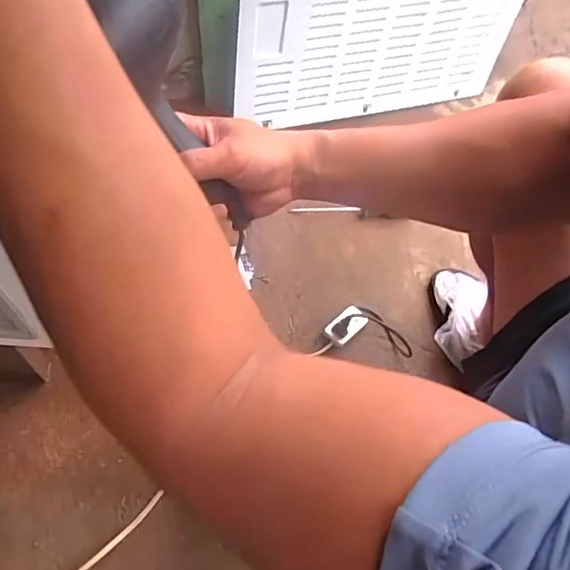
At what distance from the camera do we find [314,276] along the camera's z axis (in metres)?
1.001

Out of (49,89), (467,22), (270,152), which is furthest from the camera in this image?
(467,22)

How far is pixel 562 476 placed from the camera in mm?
146

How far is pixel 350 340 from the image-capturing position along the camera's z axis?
92.8cm

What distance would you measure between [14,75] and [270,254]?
0.817 metres

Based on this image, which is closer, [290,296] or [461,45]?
[290,296]

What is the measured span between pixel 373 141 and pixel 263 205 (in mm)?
106

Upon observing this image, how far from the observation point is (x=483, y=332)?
2.717ft

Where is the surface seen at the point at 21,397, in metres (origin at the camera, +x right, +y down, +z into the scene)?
(-0.442, 0.190, 0.786)

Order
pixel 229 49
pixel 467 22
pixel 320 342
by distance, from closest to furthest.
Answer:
pixel 320 342 < pixel 229 49 < pixel 467 22

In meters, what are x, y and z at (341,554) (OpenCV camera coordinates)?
(0.019, 0.090, 0.159)

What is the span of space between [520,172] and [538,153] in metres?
0.017

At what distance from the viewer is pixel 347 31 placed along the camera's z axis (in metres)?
1.079

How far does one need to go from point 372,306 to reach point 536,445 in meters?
0.837

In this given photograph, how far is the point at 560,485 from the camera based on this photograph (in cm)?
14.2

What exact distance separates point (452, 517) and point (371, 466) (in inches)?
1.16

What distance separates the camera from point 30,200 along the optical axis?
0.180 meters

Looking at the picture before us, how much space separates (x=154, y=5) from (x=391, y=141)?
0.210 meters

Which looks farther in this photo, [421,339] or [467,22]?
[467,22]

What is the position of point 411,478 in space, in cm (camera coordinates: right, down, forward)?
(4.0, 6.2, 15.7)

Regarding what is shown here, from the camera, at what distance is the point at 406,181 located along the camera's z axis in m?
0.468

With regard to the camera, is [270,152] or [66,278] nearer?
[66,278]

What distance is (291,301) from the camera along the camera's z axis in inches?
38.63
